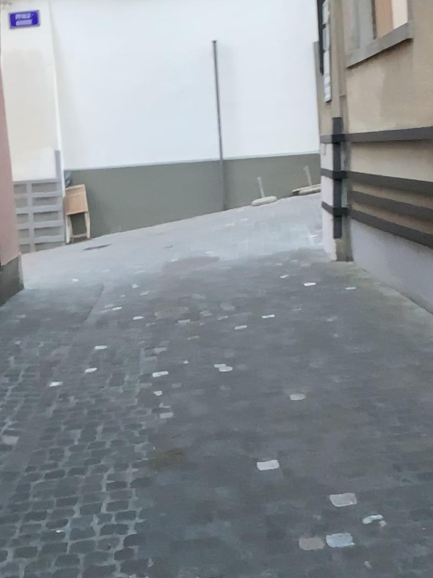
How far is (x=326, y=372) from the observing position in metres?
4.75

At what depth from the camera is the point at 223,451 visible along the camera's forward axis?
3.78m

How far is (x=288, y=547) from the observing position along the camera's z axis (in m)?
2.90

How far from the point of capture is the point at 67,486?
3596 millimetres

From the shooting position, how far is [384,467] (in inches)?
135

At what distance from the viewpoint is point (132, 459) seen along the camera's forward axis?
3819 millimetres

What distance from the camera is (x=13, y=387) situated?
4.97 m
